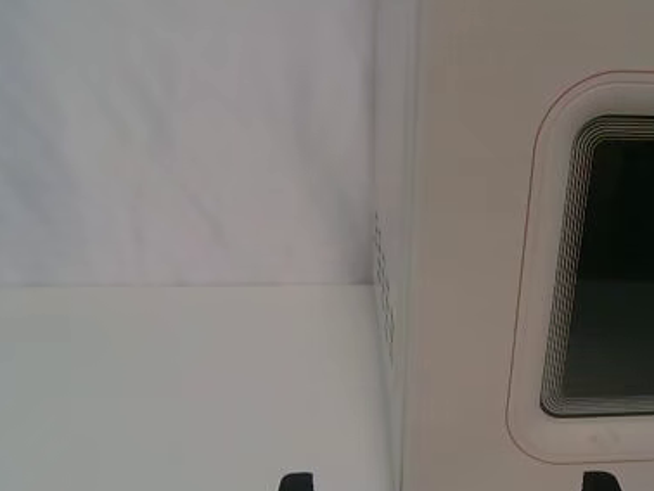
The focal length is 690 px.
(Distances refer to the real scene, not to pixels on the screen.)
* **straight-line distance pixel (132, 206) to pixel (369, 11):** 23 centimeters
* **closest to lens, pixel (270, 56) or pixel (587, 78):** pixel (587, 78)
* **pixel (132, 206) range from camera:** 55 centimeters
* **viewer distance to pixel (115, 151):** 53 centimeters
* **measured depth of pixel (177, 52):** 51 centimeters
